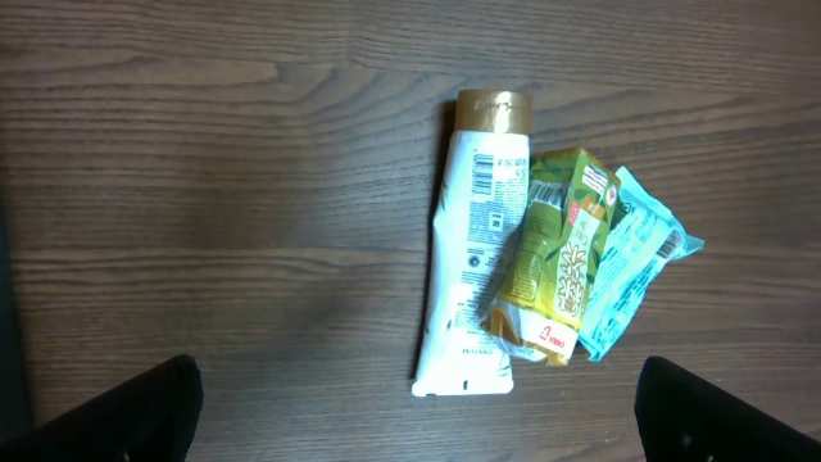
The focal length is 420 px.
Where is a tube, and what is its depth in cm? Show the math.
Pixel: (463, 367)
Edges: (461, 394), (485, 90)
Span in pixels = sqrt((485 - 461)**2 + (394 - 90)**2) = 305 px
Physical span ~ 20.4 cm
Depth = focal length * physical span / span in pixels = 420 * 20.4 / 305 = 28.1 cm
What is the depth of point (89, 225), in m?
0.261
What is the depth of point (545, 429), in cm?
32.5
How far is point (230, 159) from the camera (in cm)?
27.1
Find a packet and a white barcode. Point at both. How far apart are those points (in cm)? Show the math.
Packet: pixel (536, 306), depth ~ 24.2 cm
White barcode: pixel (482, 159), depth ~ 25.7 cm
Difference in the image plane ~ 9.2 cm
Depth difference = 25.7 - 24.2 = 1.5 cm
Straight-line distance = sqrt(difference in the image plane**2 + depth difference**2) = sqrt(9.2**2 + 1.5**2) = 9.3 cm
